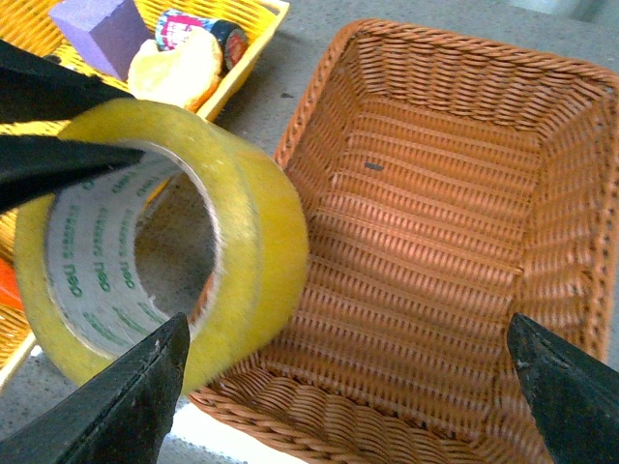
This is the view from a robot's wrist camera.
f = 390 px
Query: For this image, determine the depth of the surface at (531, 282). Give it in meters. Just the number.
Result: 0.29
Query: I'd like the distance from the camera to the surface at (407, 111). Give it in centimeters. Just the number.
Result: 36
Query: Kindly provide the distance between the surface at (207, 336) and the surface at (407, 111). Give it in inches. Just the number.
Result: 12
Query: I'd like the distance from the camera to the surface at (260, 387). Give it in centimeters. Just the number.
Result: 26
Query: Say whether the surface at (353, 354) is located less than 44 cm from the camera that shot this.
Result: Yes.
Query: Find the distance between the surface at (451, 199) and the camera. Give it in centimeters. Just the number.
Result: 32
